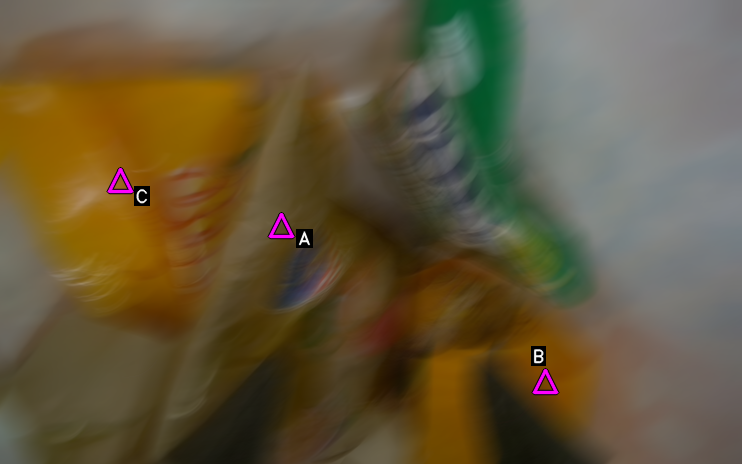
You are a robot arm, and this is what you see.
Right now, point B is 7 cm from the gripper tips.
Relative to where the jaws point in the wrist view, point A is 4 cm up.
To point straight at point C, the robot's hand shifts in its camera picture up.
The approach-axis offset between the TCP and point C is 2 cm.
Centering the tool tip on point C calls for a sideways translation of 8 cm to the left.
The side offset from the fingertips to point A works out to 3 cm to the left.
